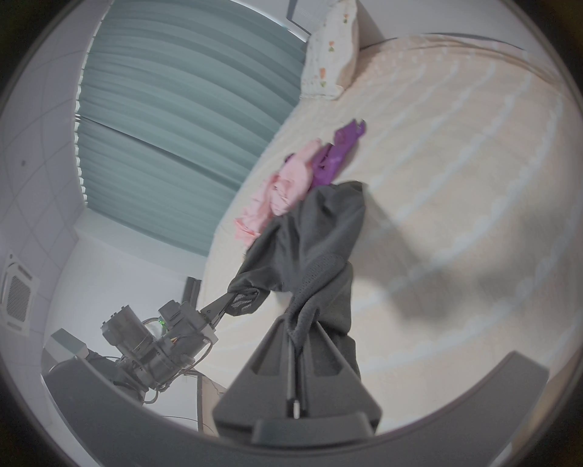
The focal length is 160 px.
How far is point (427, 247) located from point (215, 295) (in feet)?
3.139

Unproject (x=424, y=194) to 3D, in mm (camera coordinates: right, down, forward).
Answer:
(172, -50, 161)

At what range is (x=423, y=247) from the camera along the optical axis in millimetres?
148

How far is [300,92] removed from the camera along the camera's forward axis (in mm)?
1115

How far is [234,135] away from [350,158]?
1.480 meters

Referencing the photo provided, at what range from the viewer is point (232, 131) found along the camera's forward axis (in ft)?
4.288

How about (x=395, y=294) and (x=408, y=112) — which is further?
(x=408, y=112)

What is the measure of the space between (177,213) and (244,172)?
1.234 meters

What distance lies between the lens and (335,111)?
42.9 cm

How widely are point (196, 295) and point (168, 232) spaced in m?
1.170

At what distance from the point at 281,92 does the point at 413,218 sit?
61.48 inches

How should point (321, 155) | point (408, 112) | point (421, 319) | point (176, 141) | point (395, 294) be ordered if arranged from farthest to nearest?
1. point (176, 141)
2. point (321, 155)
3. point (408, 112)
4. point (395, 294)
5. point (421, 319)

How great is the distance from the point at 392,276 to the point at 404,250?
35 millimetres

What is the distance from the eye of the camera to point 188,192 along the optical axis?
1749 mm

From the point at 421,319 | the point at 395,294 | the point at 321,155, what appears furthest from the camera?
the point at 321,155

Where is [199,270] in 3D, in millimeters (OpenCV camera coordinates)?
(-1691, 670, 2610)

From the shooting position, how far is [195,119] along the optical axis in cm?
115.0

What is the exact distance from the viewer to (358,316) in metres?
0.184

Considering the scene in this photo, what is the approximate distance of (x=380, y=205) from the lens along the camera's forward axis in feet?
0.705

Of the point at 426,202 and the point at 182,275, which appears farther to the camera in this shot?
the point at 182,275

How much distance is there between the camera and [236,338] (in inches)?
17.33

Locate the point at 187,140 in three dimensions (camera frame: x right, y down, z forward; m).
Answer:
(-1.057, -0.956, 1.276)

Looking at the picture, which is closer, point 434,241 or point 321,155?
point 434,241
